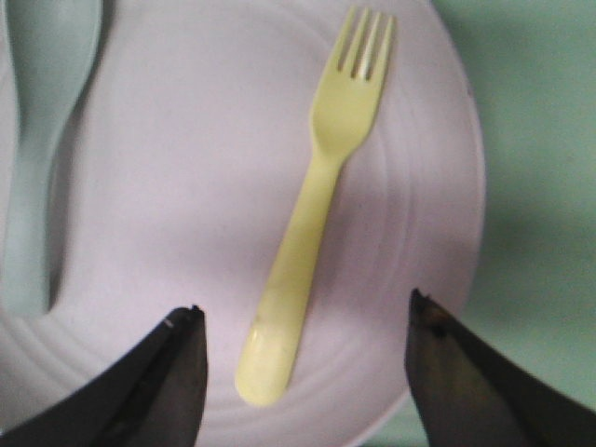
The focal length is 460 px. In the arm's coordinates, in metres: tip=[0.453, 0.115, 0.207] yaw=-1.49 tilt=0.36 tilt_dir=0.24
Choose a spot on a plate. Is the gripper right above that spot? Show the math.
Plate: pixel (182, 162)
Going straight down, the gripper lands at: (316, 287)
Gap right in the image: about -0.056 m
Gap up in the image: about 0.055 m
Image right, in the arm's axes = (cos(yaw), sin(yaw)) = (cos(-1.49), sin(-1.49)) = (0.081, -0.997)
Image up, in the arm's axes = (-sin(yaw), cos(yaw)) = (0.997, 0.081)
Move = gap right * image right + gap up * image up = -0.056 * (0.081, -0.997) + 0.055 * (0.997, 0.081) = (0.050, 0.060) m
New position = tip + move = (0.453, 0.115) + (0.050, 0.060) = (0.503, 0.175) m
Distance to move = sqrt(0.050^2 + 0.060^2) = 0.078 m
Lined up (within 0.02 m)? 0.078 >= 0.02, so no
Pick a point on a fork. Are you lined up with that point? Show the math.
Fork: pixel (345, 107)
Going straight down, the gripper lands at: (316, 287)
Gap right in the image: about 0.013 m
Gap up in the image: about 0.074 m
Image right, in the arm's axes = (cos(yaw), sin(yaw)) = (cos(-1.49), sin(-1.49)) = (0.081, -0.997)
Image up, in the arm's axes = (-sin(yaw), cos(yaw)) = (0.997, 0.081)
Move = gap right * image right + gap up * image up = 0.013 * (0.081, -0.997) + 0.074 * (0.997, 0.081) = (0.075, -0.007) m
New position = tip + move = (0.453, 0.115) + (0.075, -0.007) = (0.528, 0.108) m
Distance to move = sqrt(0.075^2 + (-0.007)^2) = 0.075 m
Lined up (within 0.02 m)? 0.075 >= 0.02, so no
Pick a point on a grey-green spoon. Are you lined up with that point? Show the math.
Grey-green spoon: pixel (52, 34)
Going straight down, the gripper lands at: (316, 287)
Gap right in the image: about -0.102 m
Gap up in the image: about 0.106 m
Image right, in the arm's axes = (cos(yaw), sin(yaw)) = (cos(-1.49), sin(-1.49)) = (0.081, -0.997)
Image up, in the arm's axes = (-sin(yaw), cos(yaw)) = (0.997, 0.081)
Move = gap right * image right + gap up * image up = -0.102 * (0.081, -0.997) + 0.106 * (0.997, 0.081) = (0.097, 0.110) m
New position = tip + move = (0.453, 0.115) + (0.097, 0.110) = (0.550, 0.225) m
Distance to move = sqrt(0.097^2 + 0.110^2) = 0.147 m
Lined up (within 0.02 m)? 0.147 >= 0.02, so no
